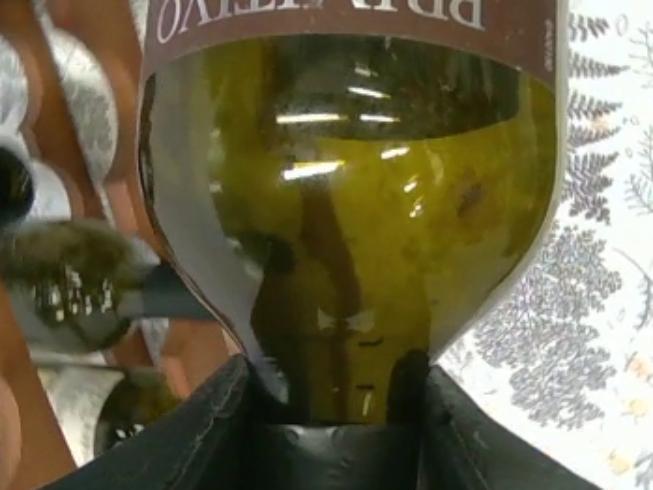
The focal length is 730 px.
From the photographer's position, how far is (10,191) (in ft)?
0.740

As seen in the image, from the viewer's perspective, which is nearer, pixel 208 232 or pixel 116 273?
pixel 208 232

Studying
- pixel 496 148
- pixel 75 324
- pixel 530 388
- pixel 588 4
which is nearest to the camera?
pixel 496 148

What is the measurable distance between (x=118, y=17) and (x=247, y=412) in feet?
0.867

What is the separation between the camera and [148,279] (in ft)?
1.193

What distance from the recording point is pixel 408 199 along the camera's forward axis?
9.9 centimetres

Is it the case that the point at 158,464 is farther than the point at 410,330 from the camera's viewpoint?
No

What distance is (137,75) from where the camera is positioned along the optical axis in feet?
1.133

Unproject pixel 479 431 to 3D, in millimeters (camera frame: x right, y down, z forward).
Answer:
(22, 26, 101)

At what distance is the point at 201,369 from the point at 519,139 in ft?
1.016

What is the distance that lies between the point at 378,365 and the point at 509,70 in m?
0.047

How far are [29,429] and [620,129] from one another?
309mm

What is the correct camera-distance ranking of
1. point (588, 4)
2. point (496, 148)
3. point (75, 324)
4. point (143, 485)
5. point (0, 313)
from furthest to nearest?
point (75, 324), point (588, 4), point (0, 313), point (496, 148), point (143, 485)

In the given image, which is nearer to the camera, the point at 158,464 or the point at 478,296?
the point at 158,464

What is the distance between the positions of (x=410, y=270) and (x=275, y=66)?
1.32 inches

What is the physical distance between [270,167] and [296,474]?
4.5 centimetres

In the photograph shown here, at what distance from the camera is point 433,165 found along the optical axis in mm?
99

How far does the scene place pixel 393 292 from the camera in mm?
105

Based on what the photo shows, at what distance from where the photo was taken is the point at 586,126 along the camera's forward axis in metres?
0.372

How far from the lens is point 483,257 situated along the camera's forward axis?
0.107 meters

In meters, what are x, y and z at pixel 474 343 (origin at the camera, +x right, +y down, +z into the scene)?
(0.095, 0.063, 0.465)

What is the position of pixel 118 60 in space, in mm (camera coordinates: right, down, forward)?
(-94, -84, 338)

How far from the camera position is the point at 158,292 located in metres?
0.359
